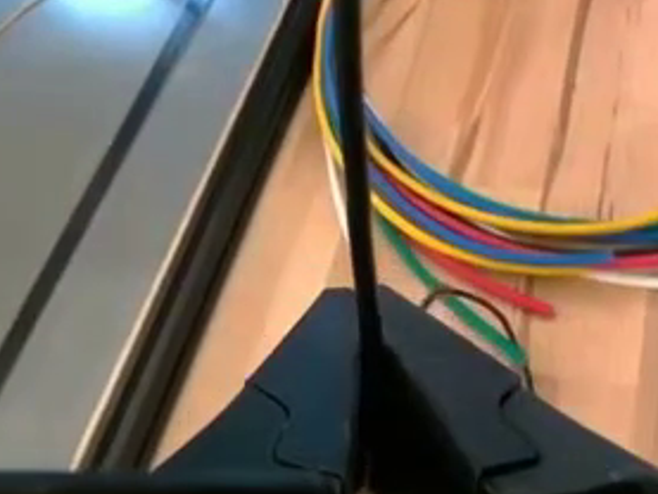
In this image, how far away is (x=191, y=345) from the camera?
353mm

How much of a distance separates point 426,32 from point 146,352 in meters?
0.225

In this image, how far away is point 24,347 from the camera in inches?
63.84

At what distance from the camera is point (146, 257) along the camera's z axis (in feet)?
5.386

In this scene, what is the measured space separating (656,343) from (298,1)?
0.922 ft

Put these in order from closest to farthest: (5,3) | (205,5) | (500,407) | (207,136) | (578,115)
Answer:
(500,407) < (578,115) < (207,136) < (205,5) < (5,3)

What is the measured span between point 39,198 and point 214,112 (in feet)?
1.669

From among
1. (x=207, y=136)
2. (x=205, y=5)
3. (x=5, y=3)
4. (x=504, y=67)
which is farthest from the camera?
(x=5, y=3)

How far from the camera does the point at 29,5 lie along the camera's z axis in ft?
8.427

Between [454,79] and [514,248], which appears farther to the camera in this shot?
[454,79]

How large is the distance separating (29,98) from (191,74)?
587 mm

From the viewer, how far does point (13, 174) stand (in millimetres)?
2016

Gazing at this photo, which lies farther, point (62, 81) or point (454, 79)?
point (62, 81)

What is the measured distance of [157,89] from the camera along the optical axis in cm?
198.2

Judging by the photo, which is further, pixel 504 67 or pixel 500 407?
pixel 504 67

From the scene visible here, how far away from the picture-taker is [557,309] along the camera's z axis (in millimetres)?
300

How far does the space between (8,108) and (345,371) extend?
2400mm

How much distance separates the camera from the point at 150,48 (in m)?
2.105

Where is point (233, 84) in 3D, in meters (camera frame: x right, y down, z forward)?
(-0.238, -0.403, 1.869)

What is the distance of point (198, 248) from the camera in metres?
0.372

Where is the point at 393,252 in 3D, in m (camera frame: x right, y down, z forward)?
(0.027, 0.002, 0.342)

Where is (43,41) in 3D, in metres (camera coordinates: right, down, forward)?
(-0.923, -0.664, 2.380)

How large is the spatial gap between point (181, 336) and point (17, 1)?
2.672 meters
